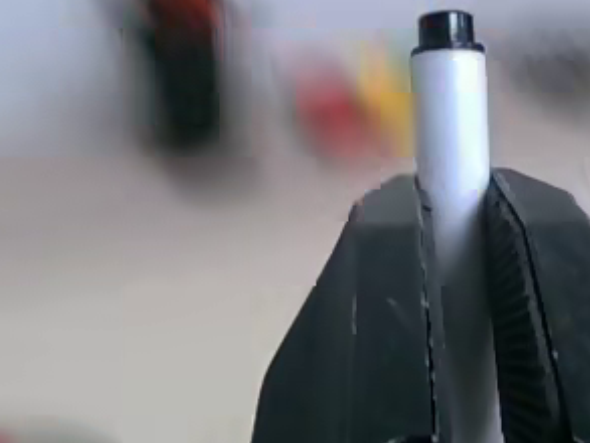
Relative to the camera, the point at (552, 391) sits at a depth of 6.3 cm.
A straight line from the point at (176, 41) to the point at (552, 391) would be 45.7 cm long.
Looking through the camera, the point at (139, 19) is about 49.9 cm away.
With the point at (441, 202) set to zero depth, the point at (176, 41) sits at 39.8 cm.
Of the point at (494, 435) and the point at (202, 55), the one sitting further away is the point at (202, 55).
